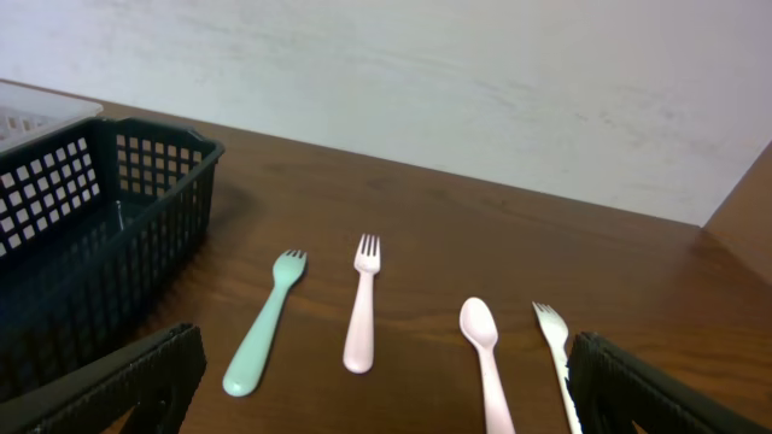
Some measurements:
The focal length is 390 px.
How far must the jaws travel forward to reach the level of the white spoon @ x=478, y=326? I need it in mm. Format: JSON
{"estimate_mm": 192}
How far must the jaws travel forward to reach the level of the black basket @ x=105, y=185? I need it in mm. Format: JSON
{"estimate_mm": 273}
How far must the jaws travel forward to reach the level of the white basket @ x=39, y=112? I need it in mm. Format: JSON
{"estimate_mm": 289}
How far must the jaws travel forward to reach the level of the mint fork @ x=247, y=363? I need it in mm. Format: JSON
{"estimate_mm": 125}
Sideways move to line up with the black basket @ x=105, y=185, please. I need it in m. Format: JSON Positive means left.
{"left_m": 0.265}
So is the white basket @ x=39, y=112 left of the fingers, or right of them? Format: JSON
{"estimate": "left"}
